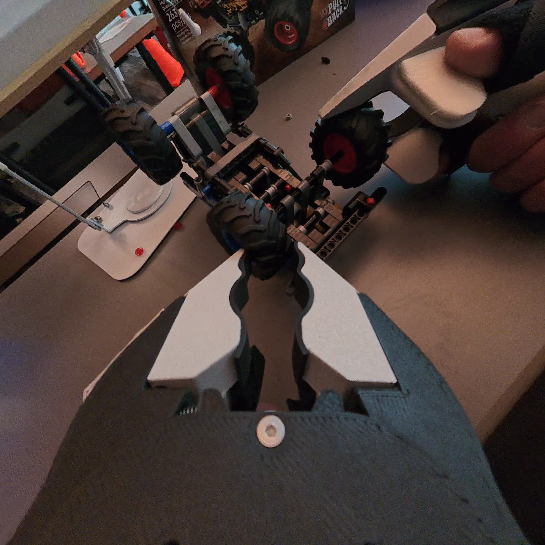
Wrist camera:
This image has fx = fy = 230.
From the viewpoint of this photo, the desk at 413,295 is 15.9cm away.
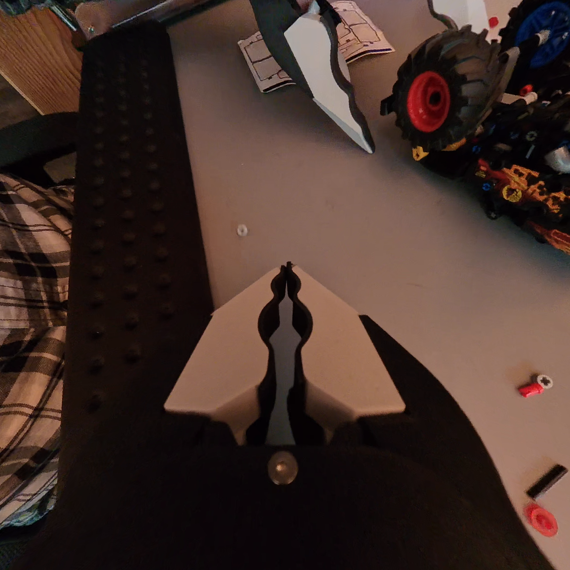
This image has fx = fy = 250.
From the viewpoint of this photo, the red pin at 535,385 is 14.0cm away.
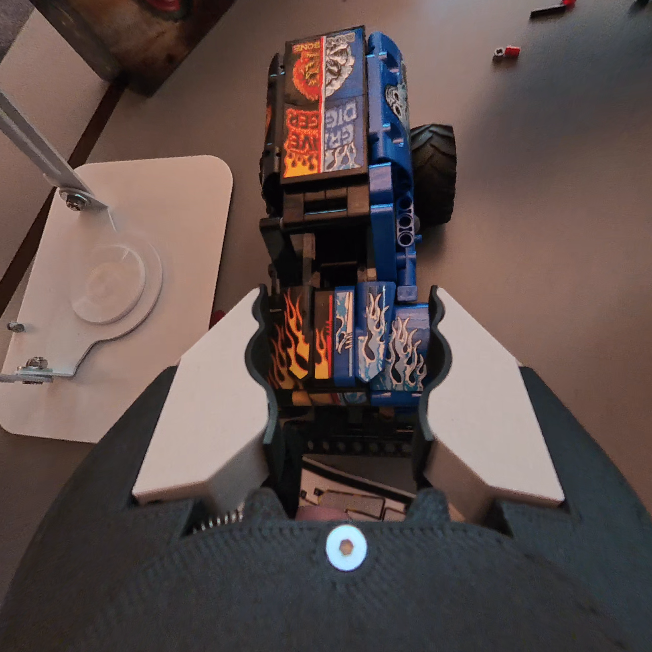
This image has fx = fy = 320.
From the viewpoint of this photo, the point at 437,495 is 5.8cm away.
